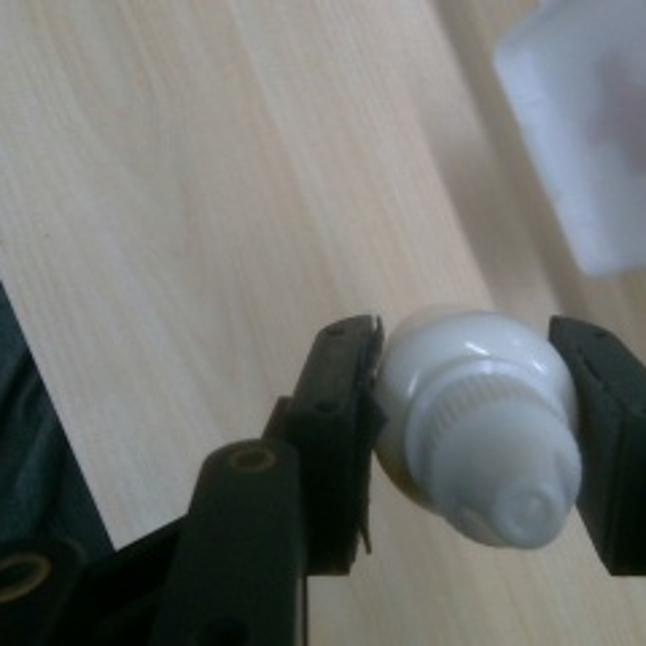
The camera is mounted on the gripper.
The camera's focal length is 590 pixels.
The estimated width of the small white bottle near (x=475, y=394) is 3cm.
